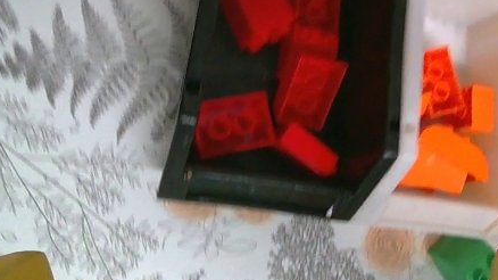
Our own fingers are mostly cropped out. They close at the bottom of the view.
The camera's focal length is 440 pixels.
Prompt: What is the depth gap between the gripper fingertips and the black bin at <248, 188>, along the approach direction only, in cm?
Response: 13.8 centimetres in the pointing direction.

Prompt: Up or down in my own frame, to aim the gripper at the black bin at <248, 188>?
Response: You'd move down.

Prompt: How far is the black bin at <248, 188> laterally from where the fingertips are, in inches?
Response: Roughly 0.4 inches left.

